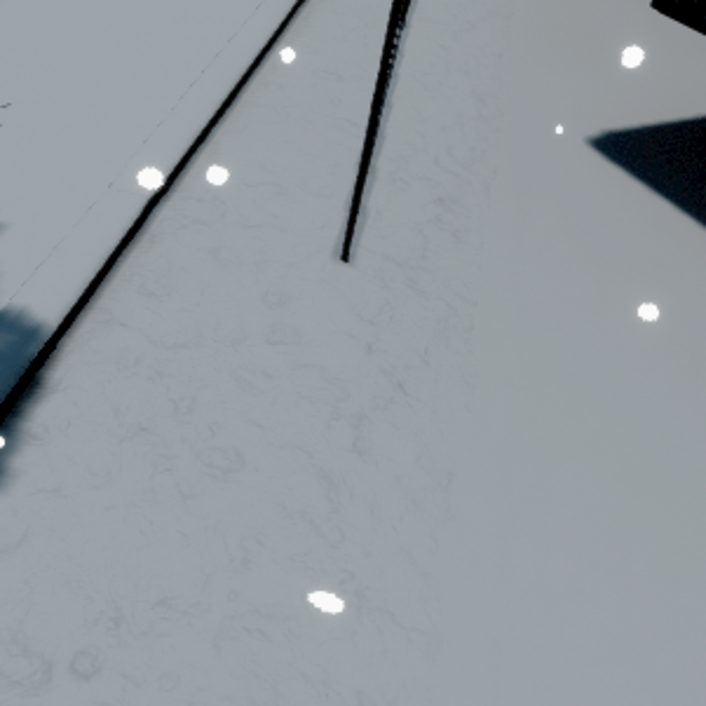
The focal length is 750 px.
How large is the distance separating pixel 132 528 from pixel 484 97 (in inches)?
252

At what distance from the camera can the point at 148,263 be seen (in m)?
5.23

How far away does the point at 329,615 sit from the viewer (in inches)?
140

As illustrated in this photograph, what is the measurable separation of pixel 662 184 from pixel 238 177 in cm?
413

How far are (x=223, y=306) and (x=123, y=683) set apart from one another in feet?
8.57

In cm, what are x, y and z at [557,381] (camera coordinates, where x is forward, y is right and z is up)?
(527, 134, -20)

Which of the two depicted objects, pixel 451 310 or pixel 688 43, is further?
pixel 688 43

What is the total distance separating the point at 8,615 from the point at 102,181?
3.52m

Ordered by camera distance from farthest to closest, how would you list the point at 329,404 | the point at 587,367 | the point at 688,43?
the point at 688,43 → the point at 587,367 → the point at 329,404

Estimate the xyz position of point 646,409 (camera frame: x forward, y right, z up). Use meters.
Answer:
(5.22, 1.89, -0.38)

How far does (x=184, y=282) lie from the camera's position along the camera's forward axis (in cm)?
516

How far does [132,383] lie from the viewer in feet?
14.4

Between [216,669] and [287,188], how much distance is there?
412 cm

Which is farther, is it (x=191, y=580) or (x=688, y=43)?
(x=688, y=43)

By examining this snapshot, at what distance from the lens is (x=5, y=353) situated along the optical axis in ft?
13.5

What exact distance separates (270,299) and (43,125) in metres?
2.72

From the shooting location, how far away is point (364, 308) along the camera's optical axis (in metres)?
5.27

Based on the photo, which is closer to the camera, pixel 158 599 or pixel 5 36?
pixel 158 599

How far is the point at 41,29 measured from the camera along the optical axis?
24.6 ft

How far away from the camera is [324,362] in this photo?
481 centimetres

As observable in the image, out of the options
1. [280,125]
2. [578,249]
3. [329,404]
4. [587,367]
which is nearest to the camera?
[329,404]

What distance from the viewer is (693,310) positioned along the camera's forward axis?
6.16m

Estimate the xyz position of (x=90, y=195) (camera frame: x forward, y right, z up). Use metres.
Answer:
(5.48, -2.00, 1.18)
